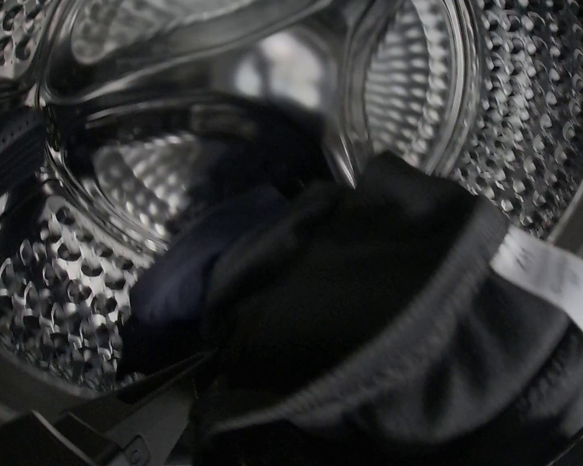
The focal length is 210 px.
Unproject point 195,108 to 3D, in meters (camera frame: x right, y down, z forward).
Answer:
(-0.087, -0.110, 0.165)

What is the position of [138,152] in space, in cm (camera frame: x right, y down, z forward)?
(-15.4, -8.1, 18.0)

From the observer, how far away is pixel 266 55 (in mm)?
146

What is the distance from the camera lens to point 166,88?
15.1cm

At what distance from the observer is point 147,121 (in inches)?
6.37

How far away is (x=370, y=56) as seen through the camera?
15.2 centimetres

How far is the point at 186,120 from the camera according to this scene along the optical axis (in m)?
0.170

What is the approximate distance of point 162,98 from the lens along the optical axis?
152 mm

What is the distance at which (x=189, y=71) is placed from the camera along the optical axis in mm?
143

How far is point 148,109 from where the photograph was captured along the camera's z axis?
153 millimetres

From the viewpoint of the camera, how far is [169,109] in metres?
0.159

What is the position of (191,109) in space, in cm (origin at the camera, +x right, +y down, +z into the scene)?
(-9.0, -10.9, 16.4)
